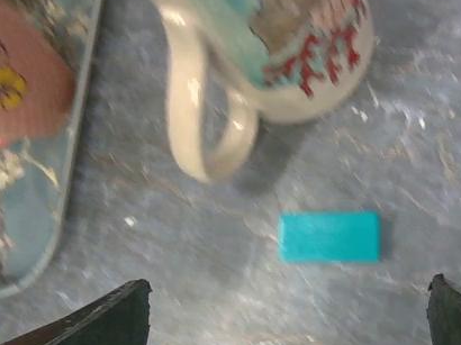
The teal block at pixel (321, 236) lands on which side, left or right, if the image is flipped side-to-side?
left
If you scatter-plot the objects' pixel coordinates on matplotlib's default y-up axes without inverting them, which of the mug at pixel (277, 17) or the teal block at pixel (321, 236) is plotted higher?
the teal block
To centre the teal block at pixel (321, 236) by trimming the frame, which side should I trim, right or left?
left
